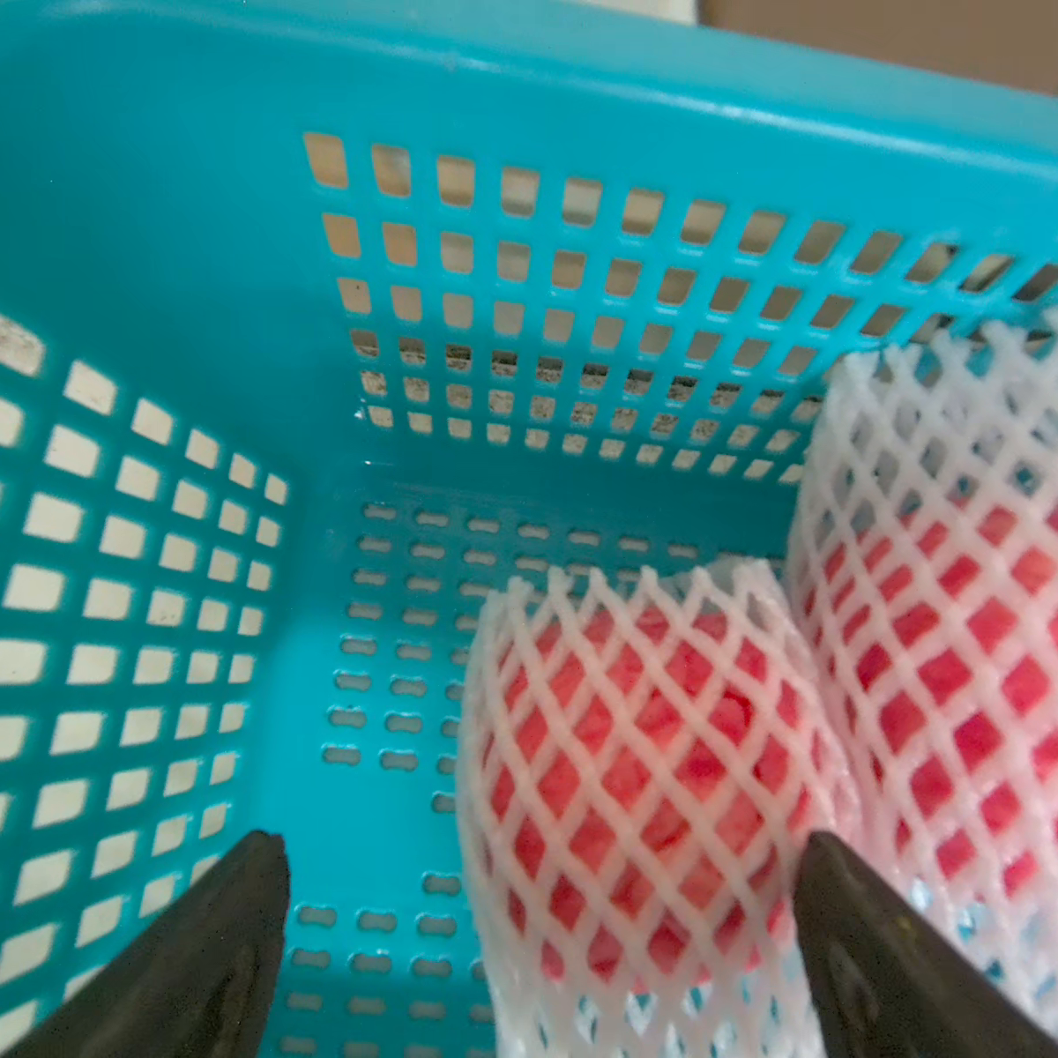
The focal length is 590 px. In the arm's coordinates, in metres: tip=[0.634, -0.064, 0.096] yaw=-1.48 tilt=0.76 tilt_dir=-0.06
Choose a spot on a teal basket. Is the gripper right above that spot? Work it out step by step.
Teal basket: pixel (442, 280)
Where the gripper would land: (541, 858)
Error right in the picture ≈ -0.020 m
Error up in the picture ≈ 0.099 m
Picture right, in the arm's axes = (cos(yaw), sin(yaw)) = (cos(-1.48), sin(-1.48)) = (0.091, -0.996)
Picture up, in the arm's axes = (-sin(yaw), cos(yaw)) = (0.996, 0.091)
Move = error right * picture right + error up * picture up = -0.020 * (0.091, -0.996) + 0.099 * (0.996, 0.091) = (0.097, 0.029) m
Target = tip + move = (0.634, -0.064) + (0.097, 0.029) = (0.731, -0.035) m
Distance to move = sqrt(0.097^2 + 0.029^2) = 0.101 m
Lined up (within 0.02 m)? 0.101 >= 0.02, so no
